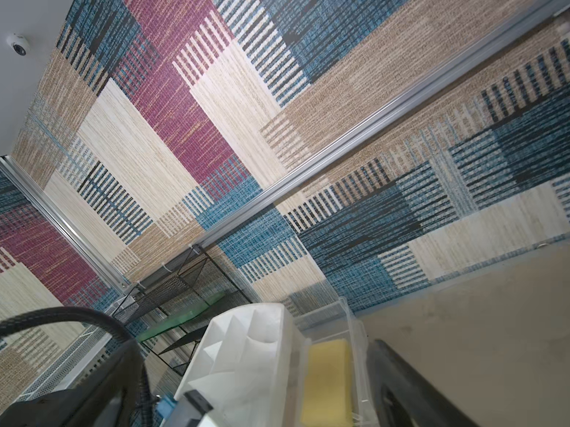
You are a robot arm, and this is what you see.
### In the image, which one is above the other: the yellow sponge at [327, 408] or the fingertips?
the fingertips

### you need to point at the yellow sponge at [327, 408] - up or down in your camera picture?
down

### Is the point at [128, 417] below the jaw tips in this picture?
yes

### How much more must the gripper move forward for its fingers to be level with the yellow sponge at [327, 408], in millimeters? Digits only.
134

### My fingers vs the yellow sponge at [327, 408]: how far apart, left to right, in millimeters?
right: 101

